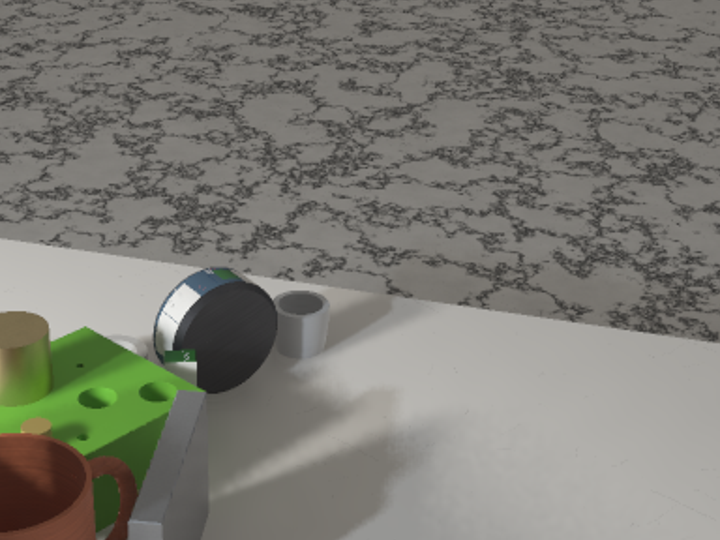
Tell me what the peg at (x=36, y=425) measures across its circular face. Around 1.7 cm
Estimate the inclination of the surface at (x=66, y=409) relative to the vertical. Around 90°
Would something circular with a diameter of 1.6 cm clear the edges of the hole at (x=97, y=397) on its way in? Yes
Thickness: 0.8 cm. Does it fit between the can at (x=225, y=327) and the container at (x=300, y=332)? Yes
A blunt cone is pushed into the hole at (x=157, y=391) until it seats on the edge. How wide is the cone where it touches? Around 2.4 cm
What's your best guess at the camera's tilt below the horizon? Around 27°
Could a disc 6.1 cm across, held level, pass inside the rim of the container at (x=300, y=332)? No
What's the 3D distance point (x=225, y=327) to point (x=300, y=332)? Around 7.7 cm
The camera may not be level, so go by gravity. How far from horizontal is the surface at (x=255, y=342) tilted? Around 90°
